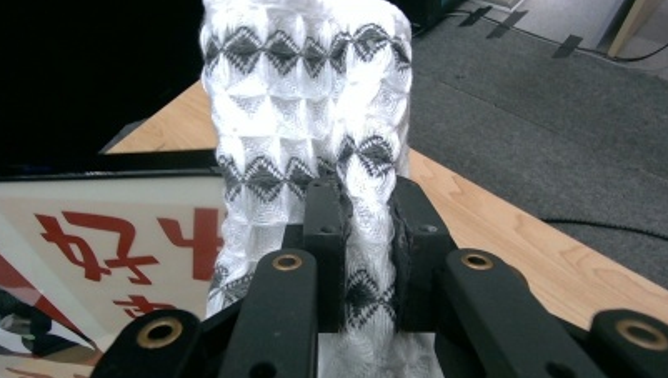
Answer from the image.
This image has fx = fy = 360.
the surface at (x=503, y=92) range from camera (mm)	1283
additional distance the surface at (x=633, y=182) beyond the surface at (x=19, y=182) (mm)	907
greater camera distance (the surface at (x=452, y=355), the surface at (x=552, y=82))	surface at (x=552, y=82)
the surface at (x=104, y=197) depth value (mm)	124
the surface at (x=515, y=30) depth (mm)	1433
